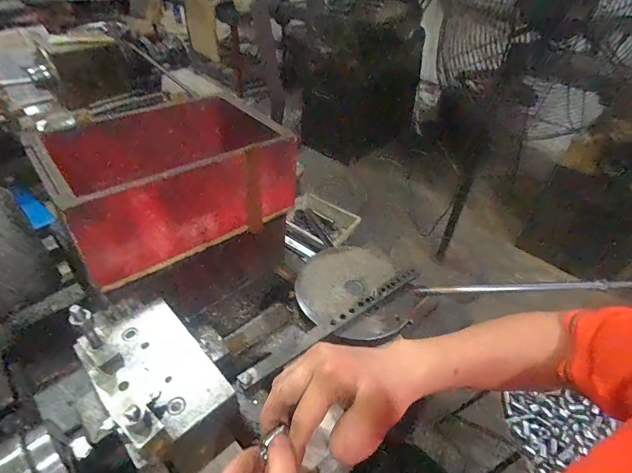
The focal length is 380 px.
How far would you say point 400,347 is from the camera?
331 mm

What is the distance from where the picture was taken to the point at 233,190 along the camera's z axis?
2.034 feet

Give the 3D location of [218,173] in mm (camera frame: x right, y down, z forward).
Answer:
(-153, -99, 590)

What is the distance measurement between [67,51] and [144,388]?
39.56 inches

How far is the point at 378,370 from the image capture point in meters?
0.30

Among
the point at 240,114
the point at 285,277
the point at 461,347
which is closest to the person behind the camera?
the point at 461,347

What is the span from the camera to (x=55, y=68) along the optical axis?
3.425ft

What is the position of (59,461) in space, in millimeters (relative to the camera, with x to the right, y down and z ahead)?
(-225, 197, 331)

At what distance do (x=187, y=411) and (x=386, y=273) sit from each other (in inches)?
14.56

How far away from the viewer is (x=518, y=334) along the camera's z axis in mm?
366

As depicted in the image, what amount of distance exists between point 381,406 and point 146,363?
30.3 centimetres

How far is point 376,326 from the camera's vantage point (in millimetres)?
570

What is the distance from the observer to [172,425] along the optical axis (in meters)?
0.39

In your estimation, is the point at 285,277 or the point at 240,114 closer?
the point at 240,114

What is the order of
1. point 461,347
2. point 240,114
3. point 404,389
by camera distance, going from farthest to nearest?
point 240,114 → point 461,347 → point 404,389

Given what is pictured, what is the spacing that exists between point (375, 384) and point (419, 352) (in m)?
0.07

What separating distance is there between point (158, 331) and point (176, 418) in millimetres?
119

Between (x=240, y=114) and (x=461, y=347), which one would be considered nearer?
(x=461, y=347)

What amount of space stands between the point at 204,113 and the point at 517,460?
851 mm

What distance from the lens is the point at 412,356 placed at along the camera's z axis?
326 millimetres

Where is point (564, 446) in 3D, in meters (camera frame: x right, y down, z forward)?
(0.413, 0.351, 0.630)

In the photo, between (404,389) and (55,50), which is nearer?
(404,389)

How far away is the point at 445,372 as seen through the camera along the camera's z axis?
0.32m
